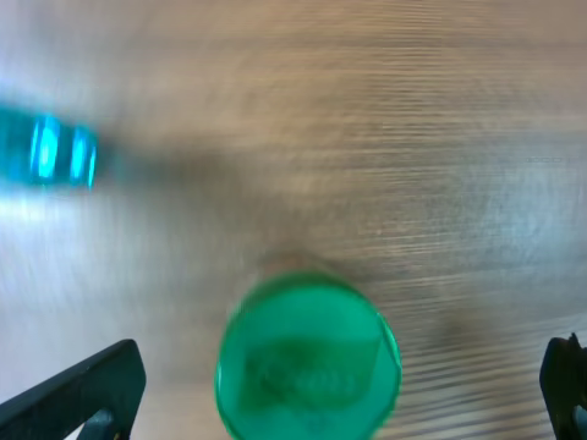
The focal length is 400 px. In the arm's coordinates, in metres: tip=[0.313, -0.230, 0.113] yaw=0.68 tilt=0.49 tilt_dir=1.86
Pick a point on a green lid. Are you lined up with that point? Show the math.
Green lid: pixel (307, 380)
Where the gripper would land: (317, 318)
Offset right in the picture: about -0.003 m
Offset up in the picture: about -0.022 m
Picture right, in the arm's axes = (cos(yaw), sin(yaw)) = (cos(0.68), sin(0.68)) = (0.778, 0.629)
Picture up, in the arm's axes = (-sin(yaw), cos(yaw)) = (-0.629, 0.778)
Move = offset right * picture right + offset up * picture up = -0.003 * (0.778, 0.629) + (-0.022) * (-0.629, 0.778) = (0.012, -0.019) m
Goal = tip + move = (0.313, -0.230) + (0.012, -0.019) = (0.325, -0.249) m
Length of the move = sqrt(0.012^2 + (-0.019)^2) = 0.022 m
Lined up (within 0.02 m)? 0.022 >= 0.02, so no
